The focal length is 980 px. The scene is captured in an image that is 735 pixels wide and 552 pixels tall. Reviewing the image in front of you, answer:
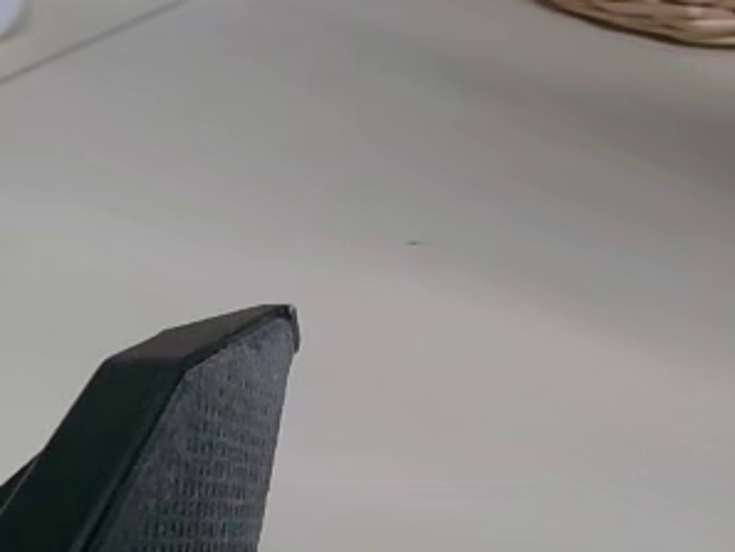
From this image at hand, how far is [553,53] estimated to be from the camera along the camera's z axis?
382mm

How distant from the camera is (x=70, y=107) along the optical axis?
333 millimetres

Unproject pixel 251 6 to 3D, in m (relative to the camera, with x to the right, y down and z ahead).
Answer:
(-0.046, -0.109, 0.407)

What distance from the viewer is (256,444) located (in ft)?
0.310

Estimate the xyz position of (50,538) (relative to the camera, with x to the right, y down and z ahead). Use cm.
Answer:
(-2.0, 1.6, 6.5)

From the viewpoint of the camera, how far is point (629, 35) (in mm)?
400

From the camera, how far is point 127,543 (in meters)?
0.068

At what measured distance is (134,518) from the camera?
2.73 inches

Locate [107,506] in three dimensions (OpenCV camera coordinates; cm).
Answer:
(-1.7, 1.5, 6.7)

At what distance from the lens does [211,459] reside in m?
0.082

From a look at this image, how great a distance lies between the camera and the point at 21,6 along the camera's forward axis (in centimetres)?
37.0

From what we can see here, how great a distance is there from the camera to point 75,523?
66mm
